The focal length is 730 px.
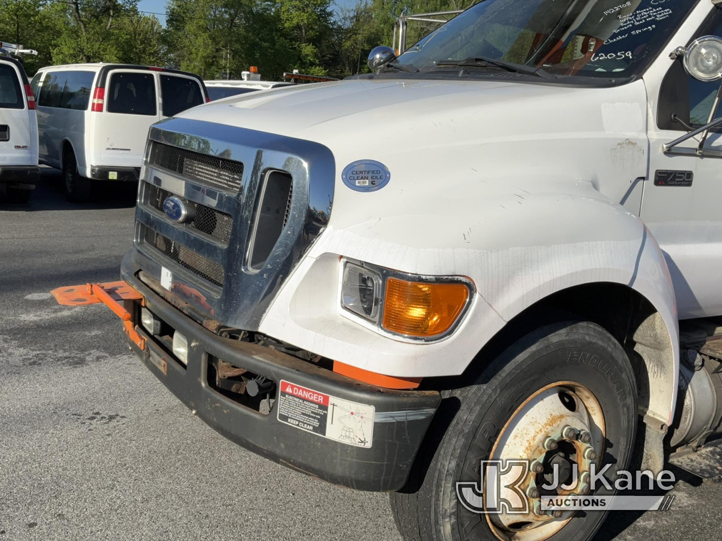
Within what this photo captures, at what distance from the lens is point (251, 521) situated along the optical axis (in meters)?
3.15

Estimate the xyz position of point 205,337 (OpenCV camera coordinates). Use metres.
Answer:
(-0.58, 0.25, 2.72)

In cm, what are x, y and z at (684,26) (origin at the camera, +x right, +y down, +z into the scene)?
(140, -106, 314)

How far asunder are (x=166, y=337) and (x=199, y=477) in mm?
750

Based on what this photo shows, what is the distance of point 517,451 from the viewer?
2.65m

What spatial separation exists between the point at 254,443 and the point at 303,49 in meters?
67.9

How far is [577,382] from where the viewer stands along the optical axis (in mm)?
2730

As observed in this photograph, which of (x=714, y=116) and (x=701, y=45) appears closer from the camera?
(x=701, y=45)

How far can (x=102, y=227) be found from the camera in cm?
977

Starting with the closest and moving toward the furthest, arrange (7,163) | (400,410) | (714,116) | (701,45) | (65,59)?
(400,410) → (701,45) → (714,116) → (7,163) → (65,59)

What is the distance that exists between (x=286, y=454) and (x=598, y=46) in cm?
226

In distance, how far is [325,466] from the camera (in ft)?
7.99

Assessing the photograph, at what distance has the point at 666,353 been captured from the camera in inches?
119

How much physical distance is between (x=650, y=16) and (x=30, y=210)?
9.73 metres

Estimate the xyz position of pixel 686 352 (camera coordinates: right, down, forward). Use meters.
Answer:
(1.54, 0.39, 3.44)

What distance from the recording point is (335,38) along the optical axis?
235ft

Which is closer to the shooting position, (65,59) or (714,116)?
(714,116)

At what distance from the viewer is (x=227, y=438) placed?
8.96ft

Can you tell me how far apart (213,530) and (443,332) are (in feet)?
4.80

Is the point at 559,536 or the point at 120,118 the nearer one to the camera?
the point at 559,536

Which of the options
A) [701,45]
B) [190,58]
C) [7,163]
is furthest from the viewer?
[190,58]

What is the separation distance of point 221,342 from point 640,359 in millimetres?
1771

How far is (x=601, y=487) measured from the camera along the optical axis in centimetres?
293
